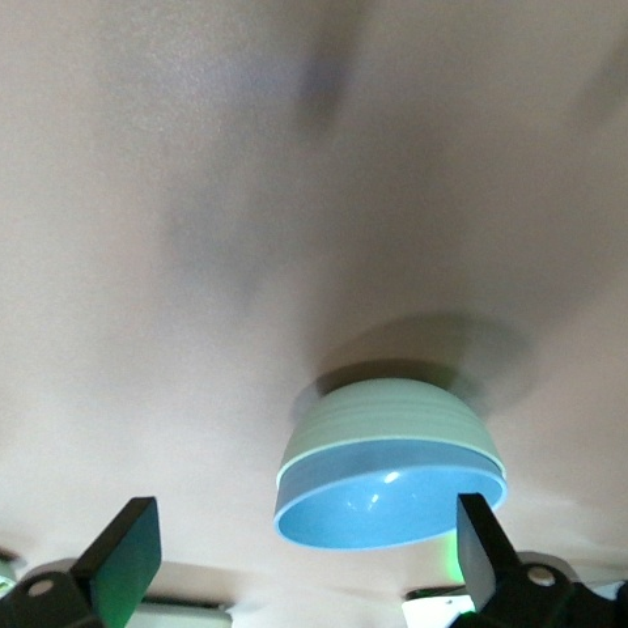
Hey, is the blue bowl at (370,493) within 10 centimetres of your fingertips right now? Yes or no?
No

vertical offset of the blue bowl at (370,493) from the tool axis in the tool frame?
Down: 8.4 centimetres

